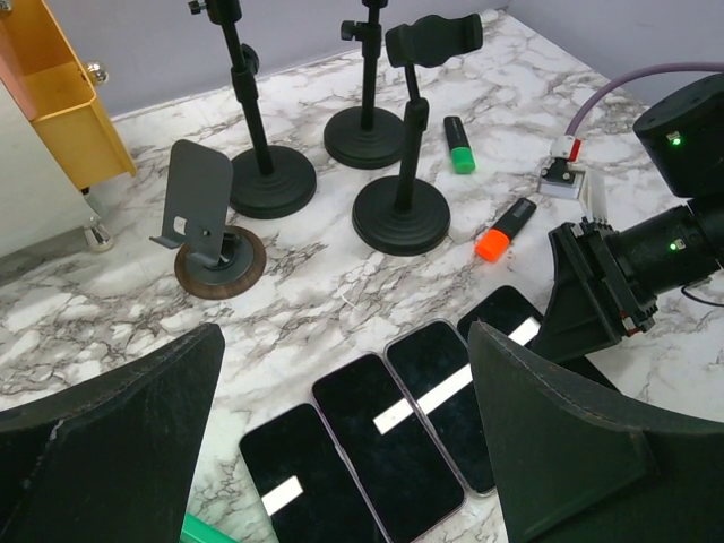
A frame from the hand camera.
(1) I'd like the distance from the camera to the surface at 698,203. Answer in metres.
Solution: About 0.310 metres
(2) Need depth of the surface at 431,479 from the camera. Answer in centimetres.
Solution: About 35.1 centimetres
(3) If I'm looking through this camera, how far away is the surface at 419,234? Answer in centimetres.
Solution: About 48.2 centimetres
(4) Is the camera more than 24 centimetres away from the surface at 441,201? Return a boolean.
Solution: True
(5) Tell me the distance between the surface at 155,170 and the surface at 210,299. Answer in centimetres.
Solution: About 21.2 centimetres
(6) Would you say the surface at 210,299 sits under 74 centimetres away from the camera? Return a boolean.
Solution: True
